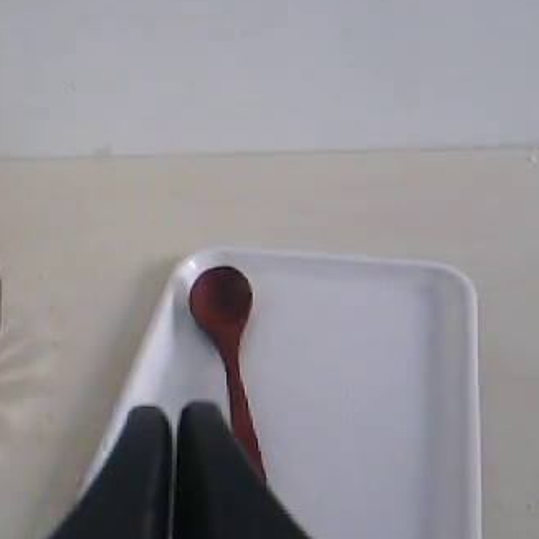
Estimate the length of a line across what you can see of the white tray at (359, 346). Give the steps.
Physical size ≈ 20.9 cm
Opposite edges: (147, 331), (478, 470)
Apparent size = sqrt((478 - 147)^2 + (470 - 331)^2) = 359 px
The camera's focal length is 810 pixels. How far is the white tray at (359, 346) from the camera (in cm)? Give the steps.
Depth = focal length * physical size / apparent size = 810 * 20.9 / 359 = 47.2 cm
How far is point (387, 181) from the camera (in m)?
0.637
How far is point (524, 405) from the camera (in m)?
0.452
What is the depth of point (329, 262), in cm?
55.8
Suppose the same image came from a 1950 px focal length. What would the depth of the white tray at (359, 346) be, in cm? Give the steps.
Depth = focal length * physical size / apparent size = 1950 * 20.9 / 359 = 113.5 cm
